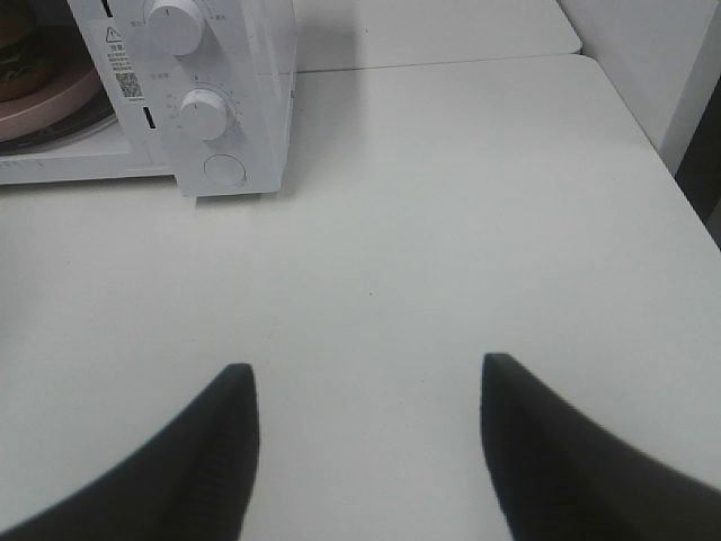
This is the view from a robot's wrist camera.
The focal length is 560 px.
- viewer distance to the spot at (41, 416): 39.4 cm
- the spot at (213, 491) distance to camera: 9.0 cm
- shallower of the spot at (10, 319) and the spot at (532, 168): the spot at (10, 319)
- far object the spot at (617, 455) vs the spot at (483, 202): the spot at (483, 202)
